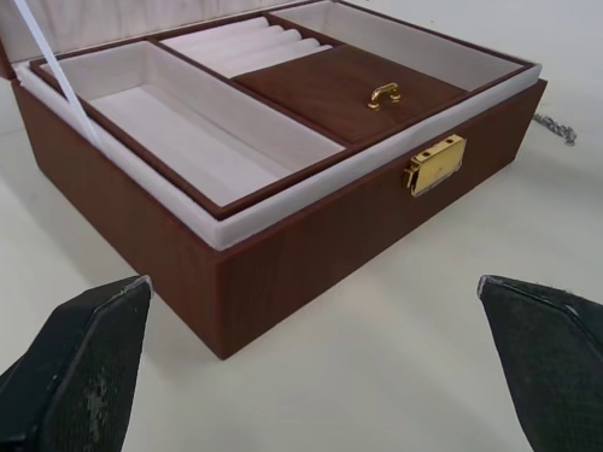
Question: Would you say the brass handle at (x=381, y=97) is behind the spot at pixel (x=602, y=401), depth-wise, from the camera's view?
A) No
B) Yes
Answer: B) Yes

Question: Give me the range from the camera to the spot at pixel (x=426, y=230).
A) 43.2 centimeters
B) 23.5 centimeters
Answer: B) 23.5 centimeters

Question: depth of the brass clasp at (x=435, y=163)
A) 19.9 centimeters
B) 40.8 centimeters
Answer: A) 19.9 centimeters

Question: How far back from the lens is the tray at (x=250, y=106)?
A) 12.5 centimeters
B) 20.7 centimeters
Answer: B) 20.7 centimeters

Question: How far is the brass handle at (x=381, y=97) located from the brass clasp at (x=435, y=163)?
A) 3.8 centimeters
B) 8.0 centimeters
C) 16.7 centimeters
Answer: A) 3.8 centimeters

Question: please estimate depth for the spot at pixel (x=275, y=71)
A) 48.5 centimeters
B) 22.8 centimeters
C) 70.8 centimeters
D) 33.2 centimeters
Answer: B) 22.8 centimeters

